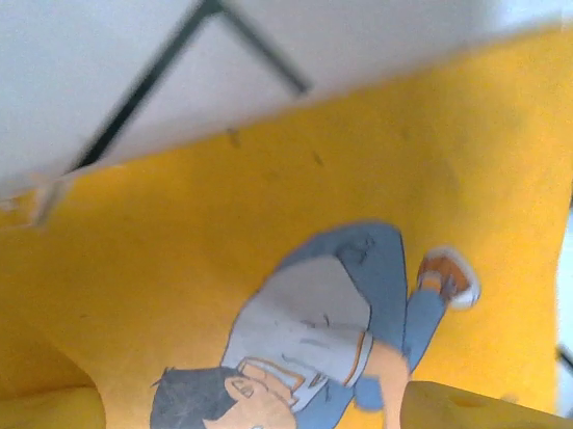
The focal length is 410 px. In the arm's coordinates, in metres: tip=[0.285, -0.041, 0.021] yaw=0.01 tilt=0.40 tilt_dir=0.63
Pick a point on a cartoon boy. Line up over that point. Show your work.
Cartoon boy: at (331, 334)
Going straight down, the gripper lands at: (237, 389)
Error right in the image ≈ 0.023 m
Error up in the image ≈ 0.012 m
Image right, in the arm's axes = (cos(yaw), sin(yaw)) = (cos(0.01), sin(0.01)) = (1.000, 0.010)
Image up, in the arm's axes = (-sin(yaw), cos(yaw)) = (-0.010, 1.000)
Move = error right × image right + error up × image up = 0.023 × (1.000, 0.010) + 0.012 × (-0.010, 1.000) = (0.023, 0.012) m
Target = tip + move = (0.285, -0.041) + (0.023, 0.012) = (0.308, -0.029) m
Length of the move = √(0.023² + 0.012²) = 0.026 m
Already lined up (within 0.02 m)? 0.026 ≥ 0.02, so no
